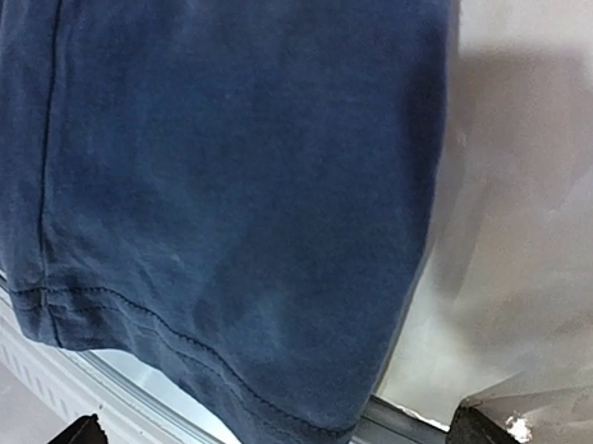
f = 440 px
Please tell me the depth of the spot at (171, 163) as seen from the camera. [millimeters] About 95 millimeters.
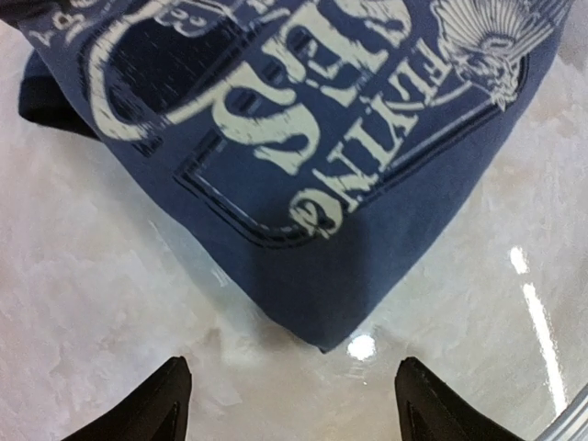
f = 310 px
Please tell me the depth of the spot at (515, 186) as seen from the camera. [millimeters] About 143 millimeters.
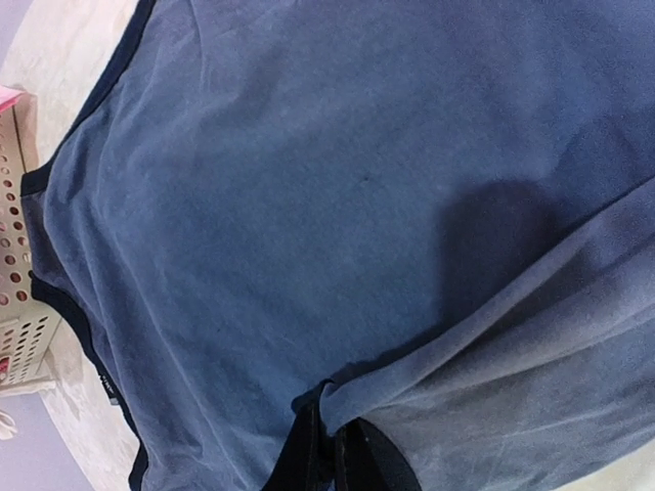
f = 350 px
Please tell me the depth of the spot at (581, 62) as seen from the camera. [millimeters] About 83 millimeters.
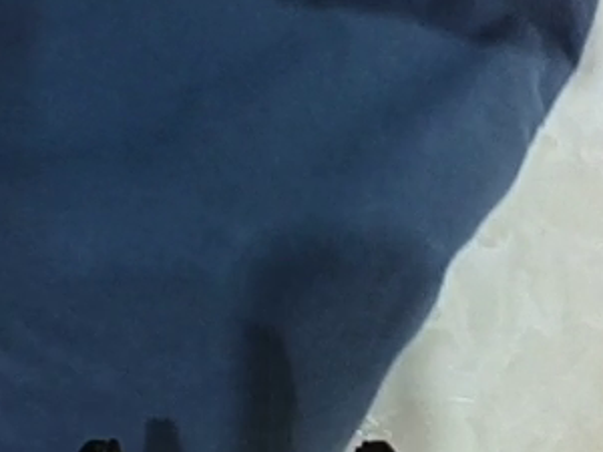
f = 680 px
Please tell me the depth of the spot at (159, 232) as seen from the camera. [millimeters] About 137 millimeters.
